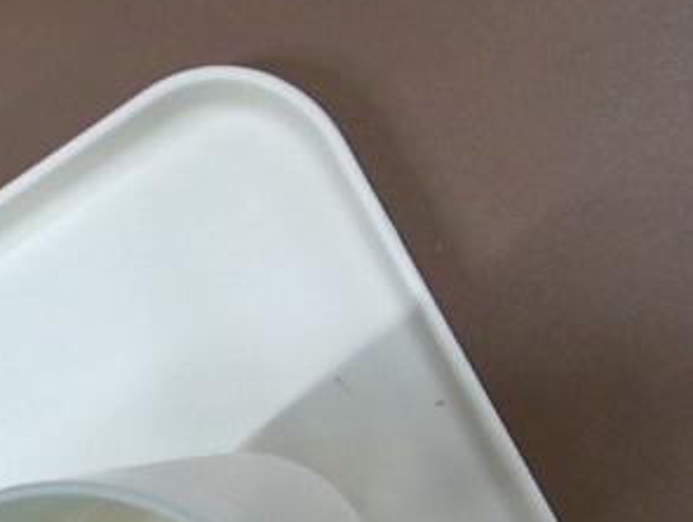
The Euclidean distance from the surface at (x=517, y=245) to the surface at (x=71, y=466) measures 123 mm.
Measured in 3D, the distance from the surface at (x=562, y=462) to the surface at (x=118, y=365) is 109 mm.
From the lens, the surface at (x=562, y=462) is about 200 mm away.
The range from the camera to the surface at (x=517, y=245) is 203 mm.
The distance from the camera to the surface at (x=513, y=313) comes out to 203 mm.
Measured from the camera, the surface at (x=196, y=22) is 223 mm away.
